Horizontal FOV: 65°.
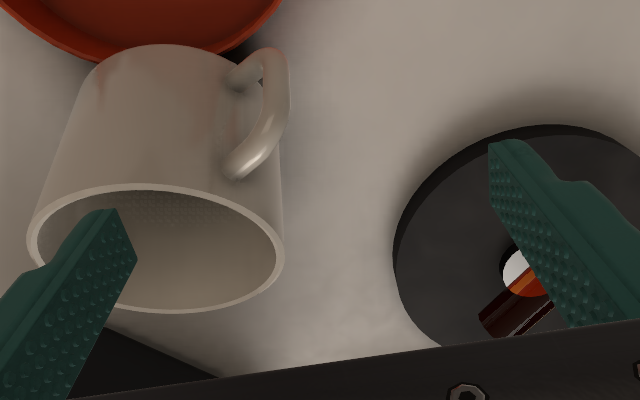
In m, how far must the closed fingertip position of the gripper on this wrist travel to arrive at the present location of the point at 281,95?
0.06

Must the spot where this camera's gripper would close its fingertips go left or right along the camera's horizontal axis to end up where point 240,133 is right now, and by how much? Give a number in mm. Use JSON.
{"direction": "left", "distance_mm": 30}

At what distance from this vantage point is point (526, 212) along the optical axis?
0.12 m

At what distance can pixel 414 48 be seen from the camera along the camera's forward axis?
283 millimetres

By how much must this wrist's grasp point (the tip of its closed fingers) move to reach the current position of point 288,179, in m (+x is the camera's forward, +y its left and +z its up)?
(0.169, 0.015, 0.014)

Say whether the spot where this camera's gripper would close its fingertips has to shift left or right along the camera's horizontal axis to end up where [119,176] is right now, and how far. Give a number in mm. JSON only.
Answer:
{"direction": "left", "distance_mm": 69}

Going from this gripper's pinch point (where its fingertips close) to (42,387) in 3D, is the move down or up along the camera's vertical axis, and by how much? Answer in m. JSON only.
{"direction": "down", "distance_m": 0.038}

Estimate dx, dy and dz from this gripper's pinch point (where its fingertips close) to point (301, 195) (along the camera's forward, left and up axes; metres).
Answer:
(0.175, 0.007, 0.004)

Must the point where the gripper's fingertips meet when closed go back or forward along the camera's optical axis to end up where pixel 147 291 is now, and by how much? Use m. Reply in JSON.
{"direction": "forward", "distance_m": 0.117}

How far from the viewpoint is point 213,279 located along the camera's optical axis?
27.6cm

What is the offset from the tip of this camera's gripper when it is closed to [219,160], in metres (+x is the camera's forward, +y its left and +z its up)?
(0.052, 0.036, 0.017)

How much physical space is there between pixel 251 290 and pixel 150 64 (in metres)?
0.12

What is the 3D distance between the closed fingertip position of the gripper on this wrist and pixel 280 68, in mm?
74

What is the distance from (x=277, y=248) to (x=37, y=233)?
98mm

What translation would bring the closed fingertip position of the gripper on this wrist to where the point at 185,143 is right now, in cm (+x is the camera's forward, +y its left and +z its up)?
(4.9, 4.8, 2.4)

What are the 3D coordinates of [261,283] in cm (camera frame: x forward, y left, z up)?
(25.3, 2.9, -4.2)

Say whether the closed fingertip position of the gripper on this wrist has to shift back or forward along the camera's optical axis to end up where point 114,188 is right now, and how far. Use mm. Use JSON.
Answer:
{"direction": "forward", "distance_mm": 32}

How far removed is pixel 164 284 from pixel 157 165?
0.10 meters

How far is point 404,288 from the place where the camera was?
1.122 ft

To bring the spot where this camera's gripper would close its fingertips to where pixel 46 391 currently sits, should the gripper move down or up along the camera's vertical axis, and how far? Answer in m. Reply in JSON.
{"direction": "down", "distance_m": 0.039}
